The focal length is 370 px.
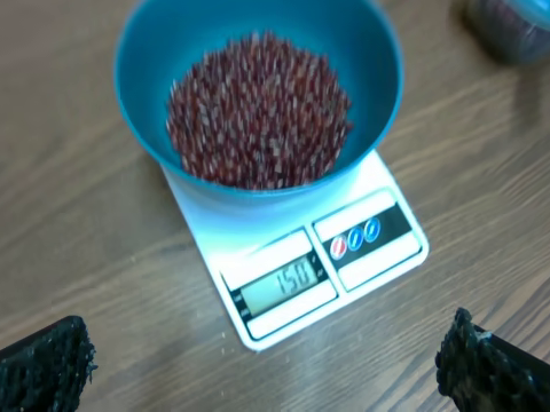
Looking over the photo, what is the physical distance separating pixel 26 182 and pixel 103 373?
16.1 cm

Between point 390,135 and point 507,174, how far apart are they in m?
0.104

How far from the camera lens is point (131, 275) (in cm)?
27.4

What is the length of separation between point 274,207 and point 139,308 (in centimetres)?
12.2

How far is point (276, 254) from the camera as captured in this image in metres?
0.265

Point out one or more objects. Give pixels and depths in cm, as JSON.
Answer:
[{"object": "blue bowl", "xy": [375, 79], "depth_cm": 24.6}, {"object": "beans", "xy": [257, 109], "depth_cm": 26.1}, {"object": "white scale", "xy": [205, 223], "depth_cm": 26.8}]

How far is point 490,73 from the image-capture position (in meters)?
0.346

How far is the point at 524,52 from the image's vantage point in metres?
0.327

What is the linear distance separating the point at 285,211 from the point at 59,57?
0.826 feet

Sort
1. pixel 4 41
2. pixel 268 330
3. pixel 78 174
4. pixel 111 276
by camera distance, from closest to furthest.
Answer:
pixel 268 330, pixel 111 276, pixel 78 174, pixel 4 41

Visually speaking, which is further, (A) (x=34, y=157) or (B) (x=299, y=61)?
(A) (x=34, y=157)

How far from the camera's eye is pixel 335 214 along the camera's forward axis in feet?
0.902

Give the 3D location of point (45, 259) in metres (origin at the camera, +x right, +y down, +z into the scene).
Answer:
(-0.171, 0.040, 0.275)

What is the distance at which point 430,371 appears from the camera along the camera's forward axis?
0.866 feet

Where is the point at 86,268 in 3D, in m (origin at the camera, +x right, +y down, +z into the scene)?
(-0.140, 0.046, 0.274)

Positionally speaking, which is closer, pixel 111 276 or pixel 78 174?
pixel 111 276

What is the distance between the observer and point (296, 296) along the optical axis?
26.0cm

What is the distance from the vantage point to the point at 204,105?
258 millimetres
